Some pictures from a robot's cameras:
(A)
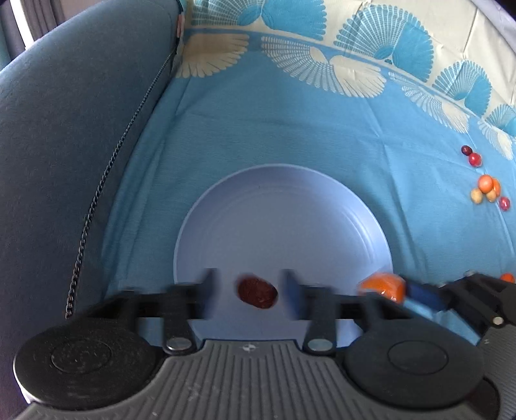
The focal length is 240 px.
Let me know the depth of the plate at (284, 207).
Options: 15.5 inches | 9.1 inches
9.1 inches
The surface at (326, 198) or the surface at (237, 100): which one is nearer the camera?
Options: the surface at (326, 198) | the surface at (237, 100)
the surface at (326, 198)
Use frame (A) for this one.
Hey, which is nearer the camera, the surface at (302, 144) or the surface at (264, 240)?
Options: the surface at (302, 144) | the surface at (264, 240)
the surface at (264, 240)
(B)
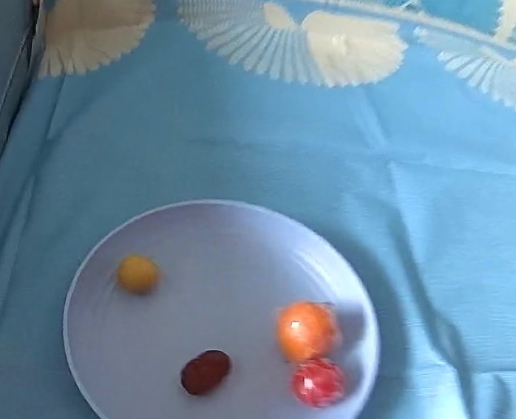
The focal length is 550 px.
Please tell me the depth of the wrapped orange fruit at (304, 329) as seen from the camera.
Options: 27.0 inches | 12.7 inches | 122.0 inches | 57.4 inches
12.7 inches
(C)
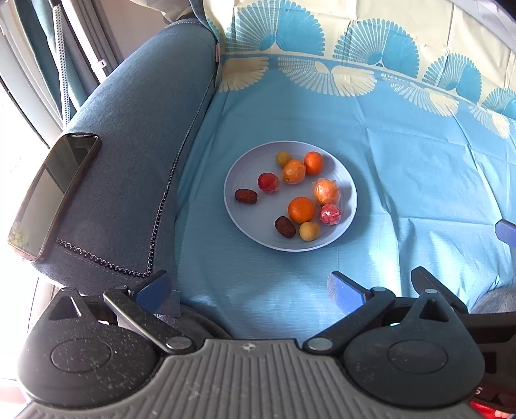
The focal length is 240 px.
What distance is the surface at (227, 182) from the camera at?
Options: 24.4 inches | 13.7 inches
13.7 inches
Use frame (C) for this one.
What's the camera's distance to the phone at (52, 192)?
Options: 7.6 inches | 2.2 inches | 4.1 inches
7.6 inches
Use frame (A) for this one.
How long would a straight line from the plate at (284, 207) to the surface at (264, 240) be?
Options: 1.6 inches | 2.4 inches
1.6 inches
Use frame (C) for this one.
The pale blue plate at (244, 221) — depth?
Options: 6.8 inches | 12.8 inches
12.8 inches
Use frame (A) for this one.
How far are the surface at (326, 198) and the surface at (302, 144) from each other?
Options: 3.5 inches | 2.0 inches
3.5 inches
